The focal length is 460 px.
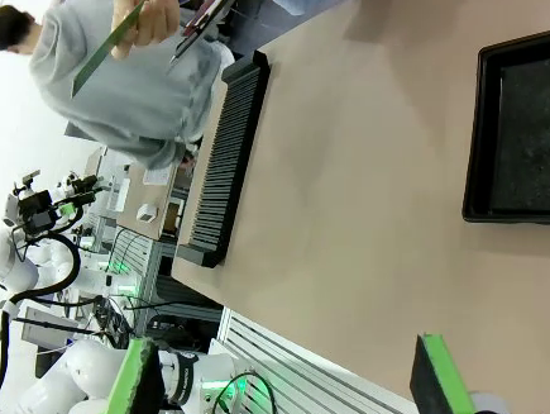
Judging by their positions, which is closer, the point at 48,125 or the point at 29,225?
the point at 29,225

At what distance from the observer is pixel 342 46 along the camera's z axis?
0.746 metres

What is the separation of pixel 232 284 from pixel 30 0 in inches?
208.24

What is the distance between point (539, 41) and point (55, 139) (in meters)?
5.255

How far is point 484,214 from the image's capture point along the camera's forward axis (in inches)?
15.95

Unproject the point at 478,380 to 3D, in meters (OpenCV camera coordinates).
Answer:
(0.195, 0.165, 0.384)

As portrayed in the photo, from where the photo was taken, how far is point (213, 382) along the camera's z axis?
40.46 inches

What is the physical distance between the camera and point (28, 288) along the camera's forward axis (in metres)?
0.994

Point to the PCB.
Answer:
(106, 46)

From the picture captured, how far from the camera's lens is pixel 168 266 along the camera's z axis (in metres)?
2.141

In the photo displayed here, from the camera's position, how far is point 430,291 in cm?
46.8

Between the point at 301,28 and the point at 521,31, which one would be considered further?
the point at 301,28

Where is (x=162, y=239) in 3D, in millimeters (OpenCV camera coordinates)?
(-537, 156, 2125)

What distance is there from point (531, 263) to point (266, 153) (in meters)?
0.604

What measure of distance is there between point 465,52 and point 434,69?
52mm

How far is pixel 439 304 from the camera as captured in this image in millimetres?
454

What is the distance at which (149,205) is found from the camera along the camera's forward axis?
2127 mm
